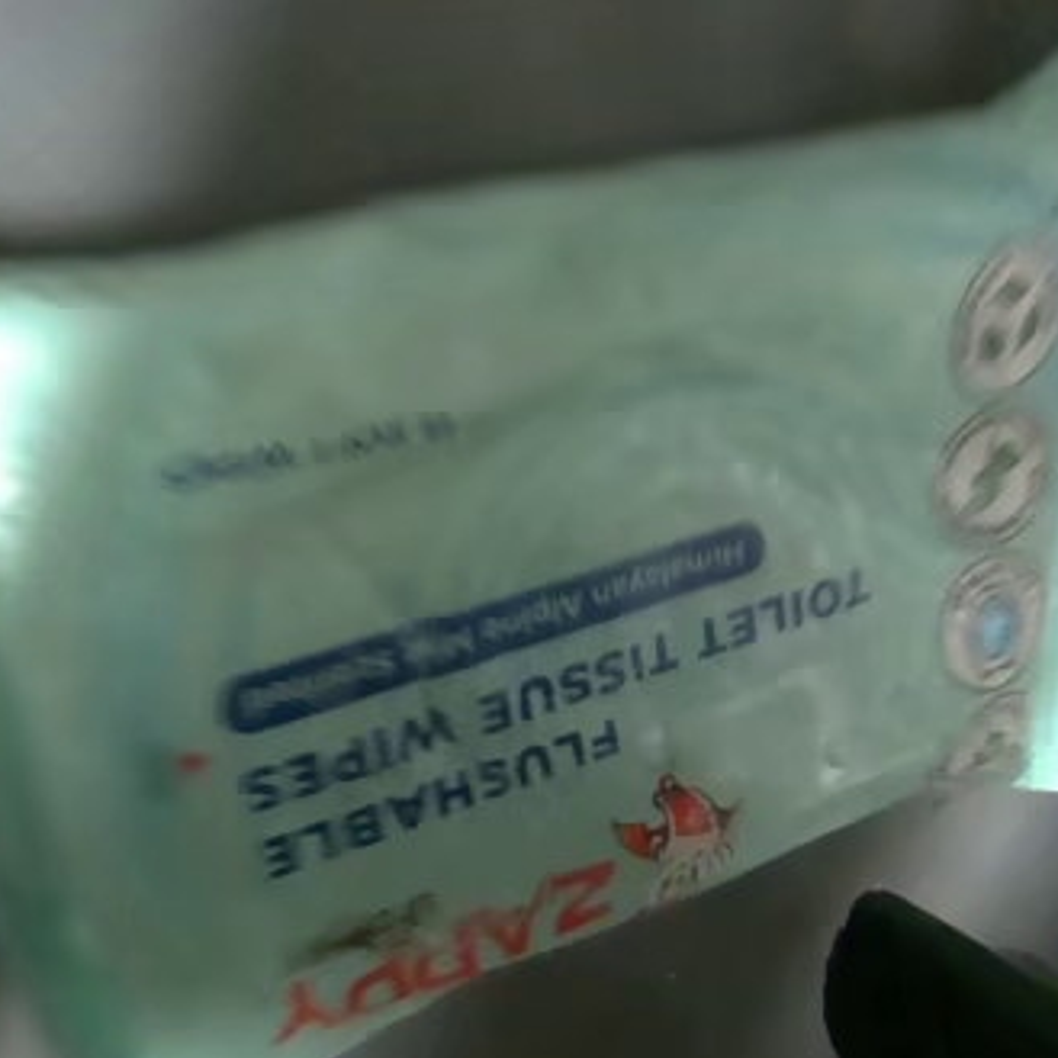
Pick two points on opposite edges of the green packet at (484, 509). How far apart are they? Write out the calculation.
True size ≈ 7.0 cm
Edge pixels: (430, 197), (560, 944)
Size in pixels = √((560 − 430)² + (944 − 197)²) = 758 px
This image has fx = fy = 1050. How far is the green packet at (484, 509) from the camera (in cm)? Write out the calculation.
Distance = focal length × true size ÷ size in pixels = 1050 × 7.0 ÷ 758 = 9.7 cm
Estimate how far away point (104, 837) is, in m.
0.09
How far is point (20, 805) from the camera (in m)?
0.09
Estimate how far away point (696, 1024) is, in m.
0.14
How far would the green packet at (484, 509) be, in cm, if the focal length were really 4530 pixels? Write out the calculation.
Distance = focal length × true size ÷ size in pixels = 4530 × 7.0 ÷ 758 = 41.8 cm
